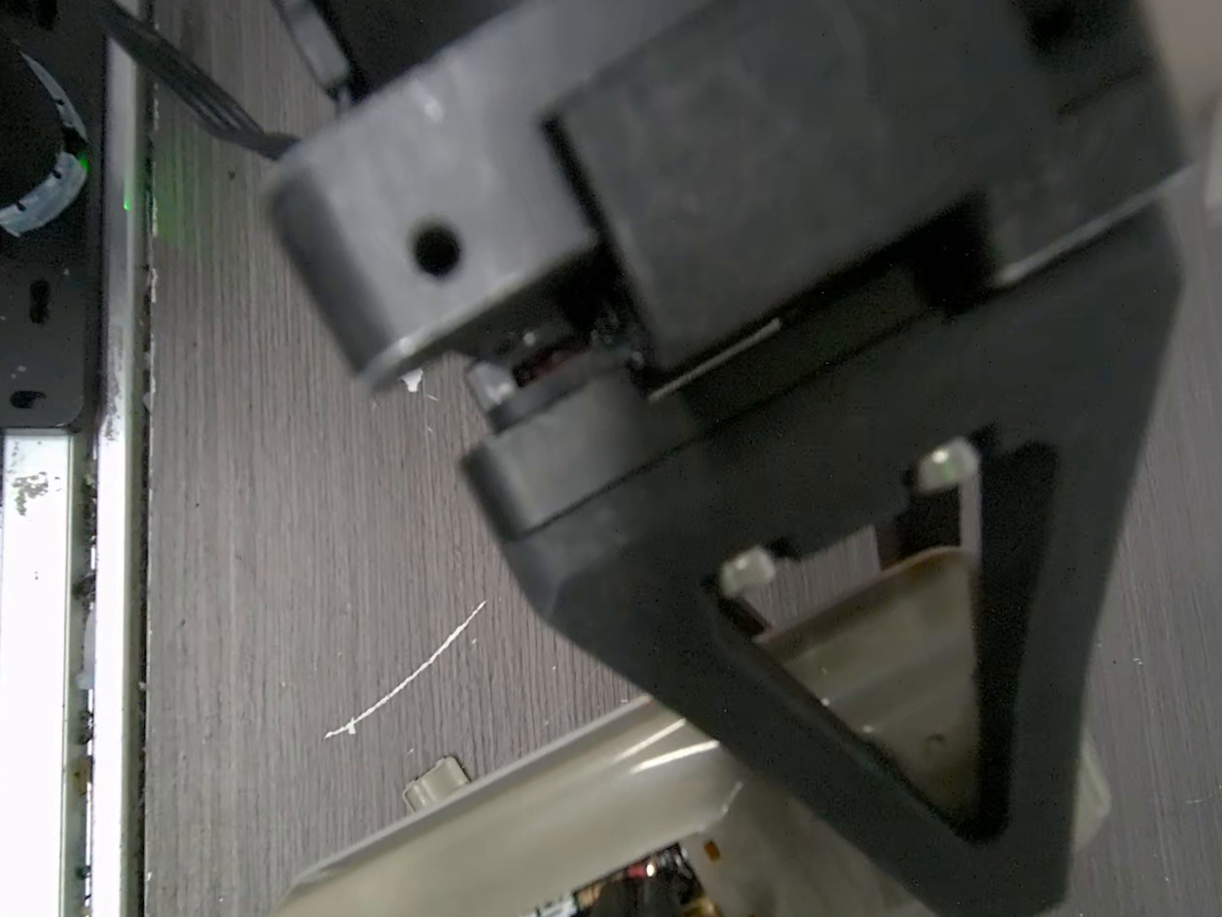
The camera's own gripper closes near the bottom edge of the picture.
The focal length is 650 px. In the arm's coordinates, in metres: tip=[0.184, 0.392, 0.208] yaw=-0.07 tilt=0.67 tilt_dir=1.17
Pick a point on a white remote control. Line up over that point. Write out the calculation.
White remote control: at (552, 808)
Where the gripper would land: (515, 739)
Error right in the picture ≈ -0.011 m (measured parallel to the ground, though from here the point appears right of the landing spot)
Error up in the picture ≈ 0.014 m (measured parallel to the ground, though from here the point appears below the landing spot)
Picture right, in the arm's axes = (cos(yaw), sin(yaw)) = (cos(-0.07), sin(-0.07)) = (0.998, -0.070)
Picture up, in the arm's axes = (-sin(yaw), cos(yaw)) = (0.070, 0.998)
Move = error right × picture right + error up × picture up = -0.011 × (0.998, -0.070) + 0.014 × (0.070, 0.998) = (-0.010, 0.015) m
Target = tip + move = (0.184, 0.392) + (-0.010, 0.015) = (0.174, 0.407) m
Length of the move = √((-0.010)² + 0.015²) = 0.018 m
Lined up to begin with (within 0.02 m)? 0.018 < 0.02, so yes
